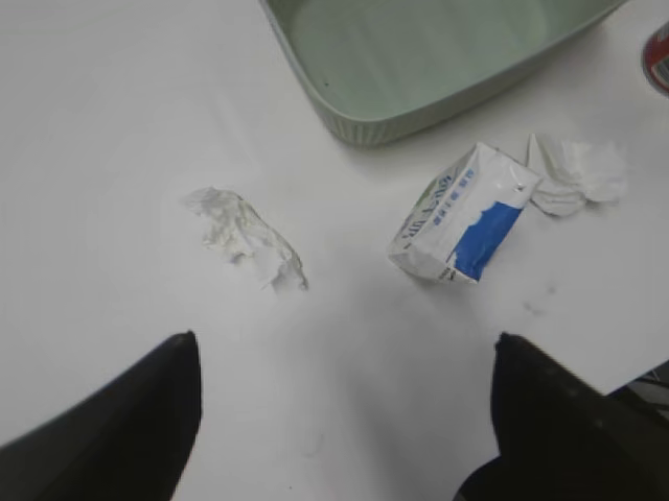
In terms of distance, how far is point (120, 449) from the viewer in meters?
0.08

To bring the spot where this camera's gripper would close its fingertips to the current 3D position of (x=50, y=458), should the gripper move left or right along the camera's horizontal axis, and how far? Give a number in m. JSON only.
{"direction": "left", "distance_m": 0.041}

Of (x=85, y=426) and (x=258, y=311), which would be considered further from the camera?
(x=258, y=311)

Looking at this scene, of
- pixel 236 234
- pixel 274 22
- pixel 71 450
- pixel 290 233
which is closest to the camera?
pixel 71 450

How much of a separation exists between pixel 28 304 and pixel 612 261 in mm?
399

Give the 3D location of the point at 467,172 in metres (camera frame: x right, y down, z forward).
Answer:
(0.065, -0.031, 0.257)

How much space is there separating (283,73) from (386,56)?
75mm

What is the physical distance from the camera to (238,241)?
0.33 metres

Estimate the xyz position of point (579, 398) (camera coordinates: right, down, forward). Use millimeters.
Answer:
(41, 28, 88)

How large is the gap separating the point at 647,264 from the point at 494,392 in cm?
29.9

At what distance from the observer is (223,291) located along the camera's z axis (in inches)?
13.85

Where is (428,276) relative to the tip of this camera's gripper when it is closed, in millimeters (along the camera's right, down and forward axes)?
(45, -11, 145)

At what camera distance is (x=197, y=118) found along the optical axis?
14.47 inches

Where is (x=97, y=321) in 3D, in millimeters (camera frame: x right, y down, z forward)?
(-162, 59, 349)

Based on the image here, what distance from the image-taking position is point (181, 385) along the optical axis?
107 mm

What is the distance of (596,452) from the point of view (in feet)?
0.25

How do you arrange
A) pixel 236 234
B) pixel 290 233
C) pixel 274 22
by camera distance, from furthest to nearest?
pixel 290 233 → pixel 236 234 → pixel 274 22

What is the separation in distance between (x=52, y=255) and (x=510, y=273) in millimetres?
314

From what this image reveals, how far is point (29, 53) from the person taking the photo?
0.37 metres

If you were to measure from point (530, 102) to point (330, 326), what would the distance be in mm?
214

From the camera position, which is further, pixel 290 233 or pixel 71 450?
pixel 290 233

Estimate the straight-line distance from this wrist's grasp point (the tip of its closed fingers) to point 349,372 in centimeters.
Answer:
23.4

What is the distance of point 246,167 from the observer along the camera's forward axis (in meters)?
0.36

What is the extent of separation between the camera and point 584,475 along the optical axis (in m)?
0.08

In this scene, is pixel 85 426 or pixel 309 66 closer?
pixel 85 426

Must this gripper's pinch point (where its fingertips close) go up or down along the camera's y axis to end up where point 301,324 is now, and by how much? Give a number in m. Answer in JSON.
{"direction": "down", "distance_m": 0.029}

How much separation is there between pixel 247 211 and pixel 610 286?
0.832 ft
